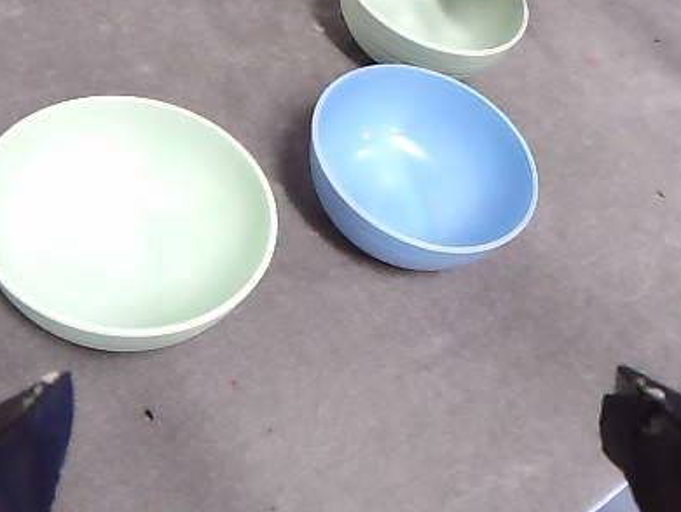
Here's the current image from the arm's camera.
What advance is still needed to bring the fingertips level with the green bowl near (123, 217)?
(A) 0.281 metres
(B) 0.090 metres
(C) 0.495 metres
(D) 0.159 metres
-> A
How far must the arm move sideways so the gripper is aligned with the green bowl near (123, 217)?
(A) left by 0.116 metres
(B) right by 0.116 metres
-> A
With 0.21 metres more along my pointing direction, would I still be short of the blue bowl near (421, 170)?
(A) No
(B) Yes
-> B
hand lined up w/ the blue bowl near (421, 170) to within 0.04 metres?
(A) No
(B) Yes
-> A
